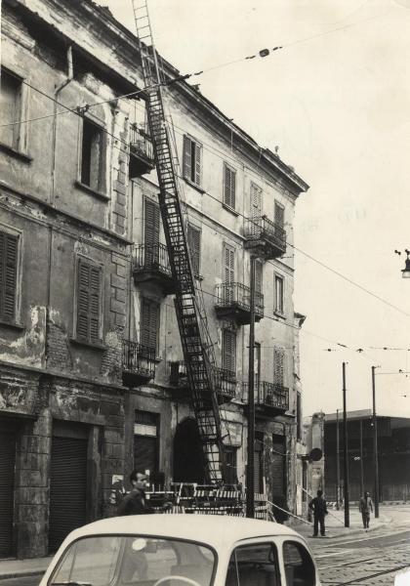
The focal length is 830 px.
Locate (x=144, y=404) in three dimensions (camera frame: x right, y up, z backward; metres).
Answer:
(-1.74, -3.25, -24.25)

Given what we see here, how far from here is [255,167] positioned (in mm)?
33344

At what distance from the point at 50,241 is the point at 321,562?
910cm

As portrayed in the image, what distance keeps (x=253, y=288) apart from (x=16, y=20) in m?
9.98

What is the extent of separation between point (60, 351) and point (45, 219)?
2.89m

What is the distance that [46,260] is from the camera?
18.1 metres

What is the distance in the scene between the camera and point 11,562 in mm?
16234

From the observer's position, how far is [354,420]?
75.2m

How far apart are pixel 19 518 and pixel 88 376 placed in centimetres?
368

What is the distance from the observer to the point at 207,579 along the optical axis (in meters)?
4.99

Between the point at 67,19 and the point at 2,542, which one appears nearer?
the point at 2,542

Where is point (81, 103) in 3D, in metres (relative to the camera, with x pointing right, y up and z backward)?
(-2.93, 4.51, -19.81)

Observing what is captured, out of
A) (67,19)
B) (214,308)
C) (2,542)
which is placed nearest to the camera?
(2,542)

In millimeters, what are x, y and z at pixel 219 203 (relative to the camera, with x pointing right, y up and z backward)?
(511, 3224, -30125)

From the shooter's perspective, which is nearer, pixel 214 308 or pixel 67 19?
pixel 67 19

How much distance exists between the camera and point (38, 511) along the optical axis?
1720 centimetres

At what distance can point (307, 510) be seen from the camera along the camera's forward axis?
38.6 meters

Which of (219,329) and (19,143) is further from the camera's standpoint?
(219,329)

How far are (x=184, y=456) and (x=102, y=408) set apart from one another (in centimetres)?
818

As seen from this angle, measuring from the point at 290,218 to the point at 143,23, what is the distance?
17.3 metres

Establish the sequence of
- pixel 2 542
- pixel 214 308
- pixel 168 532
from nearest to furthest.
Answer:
1. pixel 168 532
2. pixel 2 542
3. pixel 214 308

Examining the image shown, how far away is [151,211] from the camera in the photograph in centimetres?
2548

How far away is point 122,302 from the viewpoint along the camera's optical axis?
20.8 metres
